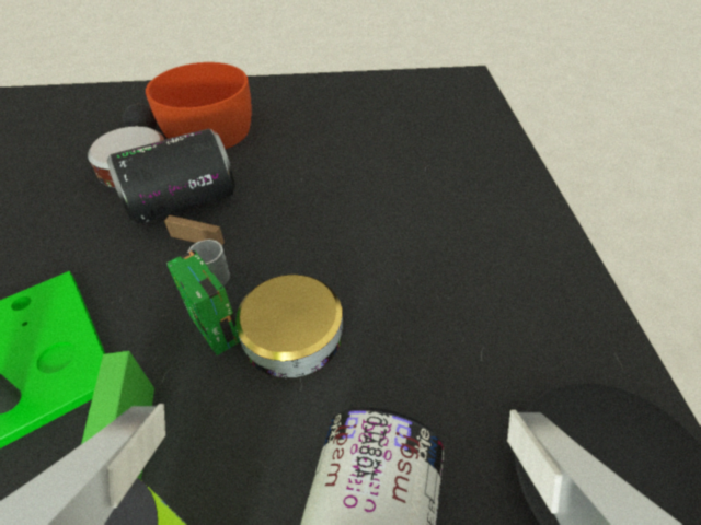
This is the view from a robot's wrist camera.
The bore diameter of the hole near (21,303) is 1.6 cm.
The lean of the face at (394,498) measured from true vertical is 70 degrees.
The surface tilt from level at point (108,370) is 0 degrees.
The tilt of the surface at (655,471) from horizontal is 0 degrees.
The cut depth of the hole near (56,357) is 0.4 cm.
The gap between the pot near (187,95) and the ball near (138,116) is 0.7 cm.
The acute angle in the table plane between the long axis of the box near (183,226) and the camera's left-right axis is 18 degrees.
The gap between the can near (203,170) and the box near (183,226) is 0.9 cm.
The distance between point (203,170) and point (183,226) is 6.1 cm.
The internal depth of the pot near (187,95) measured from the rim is 6.0 cm.
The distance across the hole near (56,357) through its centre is 2.9 cm.
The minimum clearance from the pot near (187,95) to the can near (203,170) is 3.7 cm.
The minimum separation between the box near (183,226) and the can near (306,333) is 9.1 cm.
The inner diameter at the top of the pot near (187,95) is 11.6 cm.
